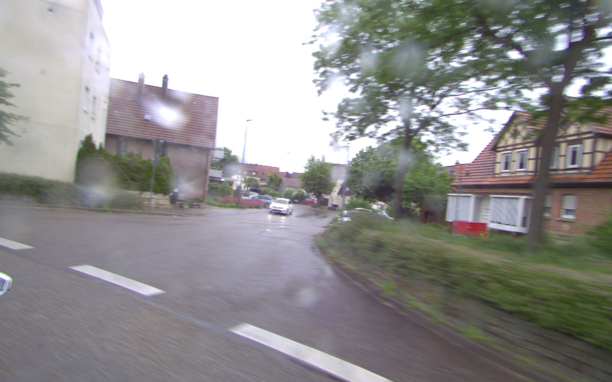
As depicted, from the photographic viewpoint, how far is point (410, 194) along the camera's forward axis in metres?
35.4

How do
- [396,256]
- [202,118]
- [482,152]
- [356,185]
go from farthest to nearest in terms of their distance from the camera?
[356,185] → [202,118] → [482,152] → [396,256]

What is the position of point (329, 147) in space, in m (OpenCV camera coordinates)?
(0.96, -2.17, 13.50)

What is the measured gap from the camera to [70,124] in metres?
15.4

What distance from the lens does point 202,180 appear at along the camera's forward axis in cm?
2936

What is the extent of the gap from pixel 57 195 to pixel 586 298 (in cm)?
1403

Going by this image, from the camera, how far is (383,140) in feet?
46.0

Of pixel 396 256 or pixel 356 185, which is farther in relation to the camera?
pixel 356 185

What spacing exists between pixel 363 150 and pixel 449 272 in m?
57.0

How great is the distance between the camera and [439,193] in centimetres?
3460

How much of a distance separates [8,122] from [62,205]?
4061 millimetres

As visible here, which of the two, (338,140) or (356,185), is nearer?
(338,140)

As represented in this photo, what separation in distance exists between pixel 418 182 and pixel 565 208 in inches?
706

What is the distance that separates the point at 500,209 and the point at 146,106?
102ft

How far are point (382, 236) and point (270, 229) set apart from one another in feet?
31.5

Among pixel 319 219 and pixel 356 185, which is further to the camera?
pixel 356 185

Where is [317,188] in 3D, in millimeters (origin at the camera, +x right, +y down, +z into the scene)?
(2094, -2117, 65627)

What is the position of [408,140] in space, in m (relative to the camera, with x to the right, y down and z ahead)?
(3.67, -2.05, 11.42)

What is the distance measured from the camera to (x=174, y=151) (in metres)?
28.5

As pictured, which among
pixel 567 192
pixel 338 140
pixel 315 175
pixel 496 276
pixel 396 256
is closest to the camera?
pixel 496 276

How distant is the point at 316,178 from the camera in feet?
217

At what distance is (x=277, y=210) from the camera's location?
3081 centimetres

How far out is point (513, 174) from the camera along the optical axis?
22160 mm
